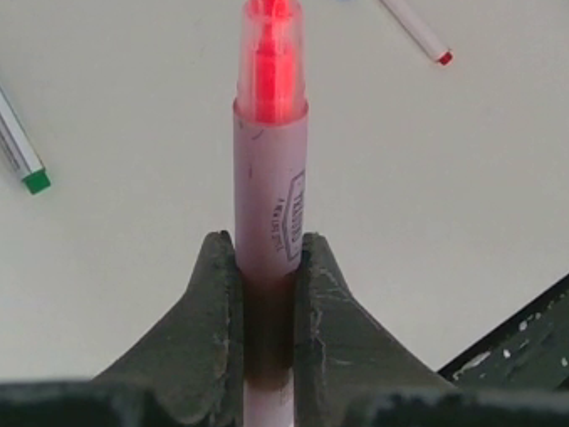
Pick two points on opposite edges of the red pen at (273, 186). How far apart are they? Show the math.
Actual span ≈ 1.0 cm
Opposite edges: (235, 186), (304, 186)
Span in pixels = 304 - 235 = 69 px
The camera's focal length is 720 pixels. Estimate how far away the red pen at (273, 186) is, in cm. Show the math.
Distance from the camera = focal length × actual span / span in pixels = 720 × 1.0 / 69 = 10.4 cm
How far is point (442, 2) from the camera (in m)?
0.379
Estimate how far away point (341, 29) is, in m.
0.353
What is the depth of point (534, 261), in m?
0.386
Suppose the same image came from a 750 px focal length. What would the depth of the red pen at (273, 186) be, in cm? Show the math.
Distance from the camera = focal length × actual span / span in pixels = 750 × 1.0 / 69 = 10.9 cm
